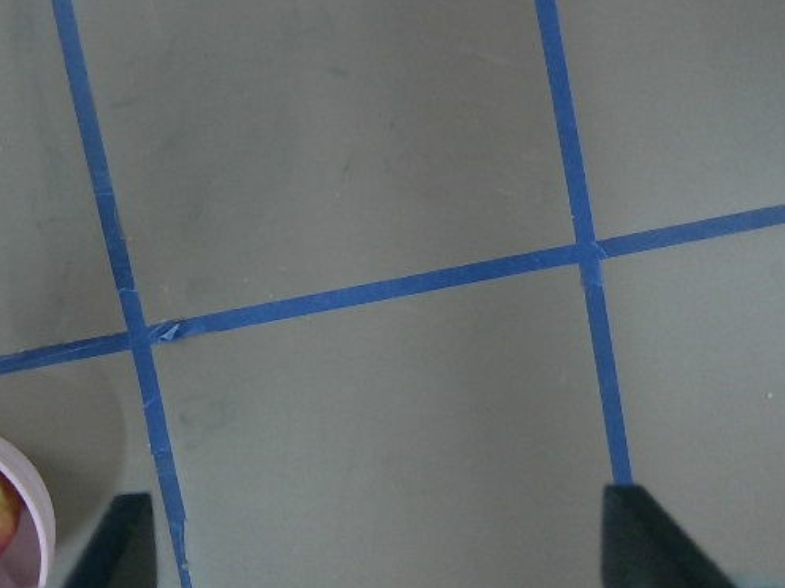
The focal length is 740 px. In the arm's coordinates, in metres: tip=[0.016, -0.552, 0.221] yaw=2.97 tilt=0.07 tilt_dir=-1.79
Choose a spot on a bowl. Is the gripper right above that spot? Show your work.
Bowl: at (21, 568)
Where the gripper would land: (345, 341)
Offset right in the image ~ -0.166 m
Offset up in the image ~ -0.111 m
Image right, in the arm's axes = (cos(yaw), sin(yaw)) = (cos(2.97), sin(2.97)) = (-0.985, 0.171)
Image up, in the arm's axes = (-sin(yaw), cos(yaw)) = (-0.171, -0.985)
Move = offset right * image right + offset up * image up = -0.166 * (-0.985, 0.171) + (-0.111) * (-0.171, -0.985) = (0.182, 0.081) m
Goal = tip + move = (0.016, -0.552) + (0.182, 0.081) = (0.198, -0.471) m
Distance to move = sqrt(0.182**2 + 0.081**2) = 0.199 m
Lined up (within 0.02 m)? 0.199 >= 0.02, so no
